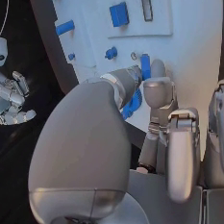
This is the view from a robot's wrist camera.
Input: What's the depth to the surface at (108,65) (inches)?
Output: 9.8in.
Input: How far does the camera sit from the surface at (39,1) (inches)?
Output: 15.7in.
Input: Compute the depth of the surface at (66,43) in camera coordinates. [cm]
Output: 32.0cm.
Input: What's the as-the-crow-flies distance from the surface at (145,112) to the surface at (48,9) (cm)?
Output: 41.1cm.
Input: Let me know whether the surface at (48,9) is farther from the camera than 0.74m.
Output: No.
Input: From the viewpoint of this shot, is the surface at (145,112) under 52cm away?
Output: Yes.
